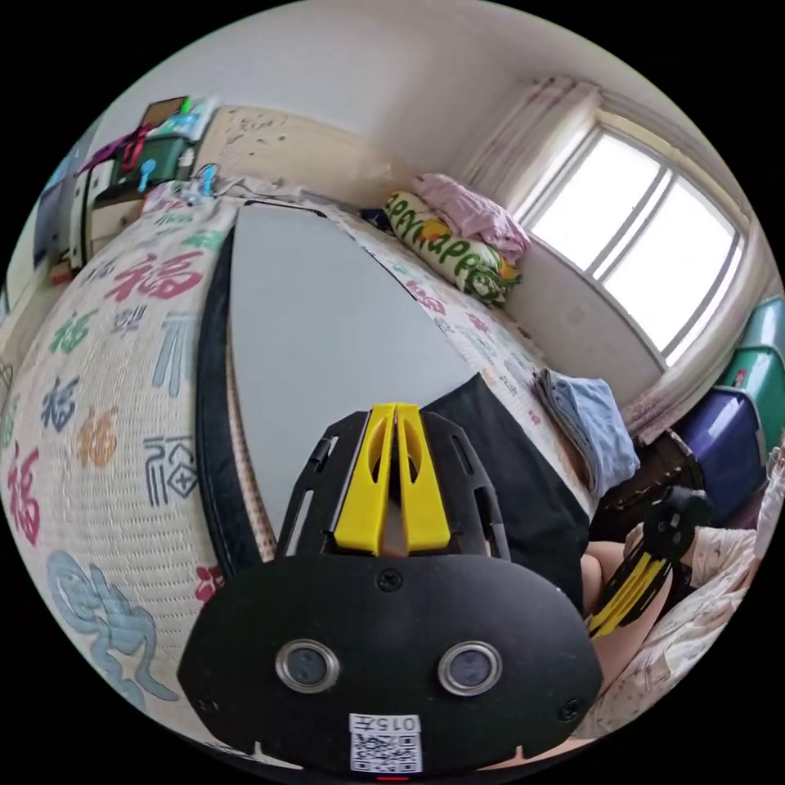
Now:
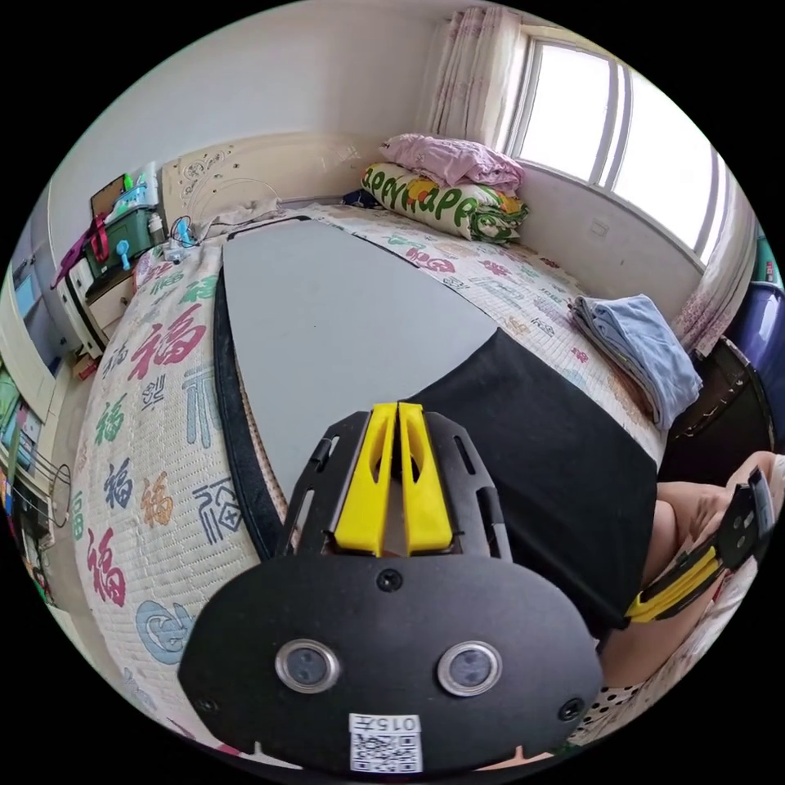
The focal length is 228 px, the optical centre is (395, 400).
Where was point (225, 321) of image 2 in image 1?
[225, 278]
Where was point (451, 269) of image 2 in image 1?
[442, 311]
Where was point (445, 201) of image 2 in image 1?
[452, 249]
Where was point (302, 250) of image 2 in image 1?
[315, 244]
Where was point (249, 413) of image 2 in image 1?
[231, 375]
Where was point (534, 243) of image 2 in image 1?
[515, 311]
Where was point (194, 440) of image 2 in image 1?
[160, 384]
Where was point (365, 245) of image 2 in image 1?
[372, 262]
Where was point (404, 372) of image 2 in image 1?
[391, 386]
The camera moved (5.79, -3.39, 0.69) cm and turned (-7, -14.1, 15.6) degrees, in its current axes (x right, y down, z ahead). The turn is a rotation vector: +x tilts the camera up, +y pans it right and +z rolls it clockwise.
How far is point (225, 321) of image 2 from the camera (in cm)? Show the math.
Same point in image 1: (225, 278)
Lens distortion: too large to triangulate
Estimated depth ≈ 41.2 cm
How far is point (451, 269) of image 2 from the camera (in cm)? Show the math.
Same point in image 1: (442, 311)
Lens distortion: too large to triangulate
Estimated depth ≈ 70.6 cm
